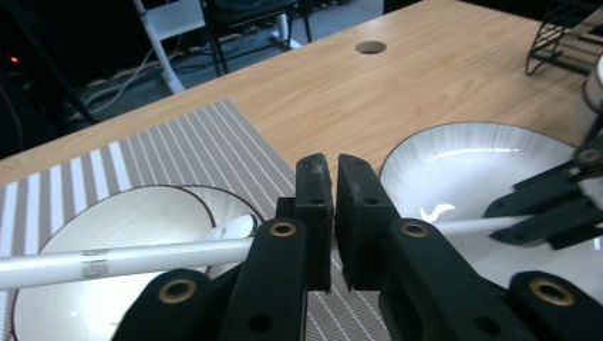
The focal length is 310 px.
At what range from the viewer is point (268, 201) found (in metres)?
0.29

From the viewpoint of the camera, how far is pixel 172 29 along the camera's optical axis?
1592 mm

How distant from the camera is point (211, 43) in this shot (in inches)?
53.42

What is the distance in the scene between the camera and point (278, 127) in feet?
1.23

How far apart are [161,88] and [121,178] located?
1605mm

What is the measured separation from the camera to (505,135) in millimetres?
276

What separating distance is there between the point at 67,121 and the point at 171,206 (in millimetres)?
1662

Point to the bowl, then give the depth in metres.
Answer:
(107, 235), 0.216 metres

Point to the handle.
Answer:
(141, 257)

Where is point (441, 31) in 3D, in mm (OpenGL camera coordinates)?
(231, 230, -506)

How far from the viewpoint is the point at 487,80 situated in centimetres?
39.7

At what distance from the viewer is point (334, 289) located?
23.0 centimetres

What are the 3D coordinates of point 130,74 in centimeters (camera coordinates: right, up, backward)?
(-104.4, 58.9, -186.9)

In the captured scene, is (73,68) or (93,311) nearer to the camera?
(93,311)

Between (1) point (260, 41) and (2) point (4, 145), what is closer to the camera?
(2) point (4, 145)

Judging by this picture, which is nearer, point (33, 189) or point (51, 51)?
point (33, 189)

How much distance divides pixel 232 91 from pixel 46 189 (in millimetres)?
251

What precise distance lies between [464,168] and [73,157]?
0.44 m

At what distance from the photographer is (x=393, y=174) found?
262 mm
